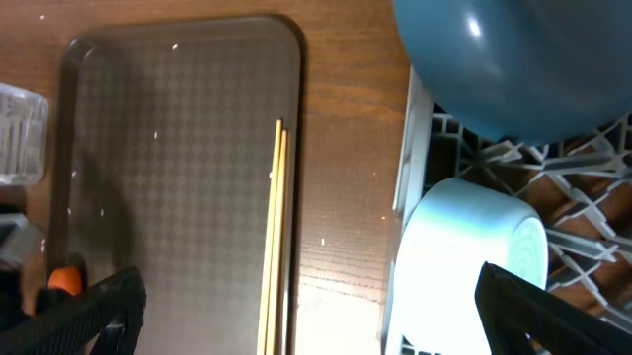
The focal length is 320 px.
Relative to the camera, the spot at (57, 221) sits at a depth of 38.0 cm.
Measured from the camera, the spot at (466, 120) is 19.7 cm away.
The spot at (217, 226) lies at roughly 33.5 cm from the camera.
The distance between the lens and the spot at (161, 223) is 35.1 cm.
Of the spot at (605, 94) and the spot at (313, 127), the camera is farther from the spot at (313, 127).
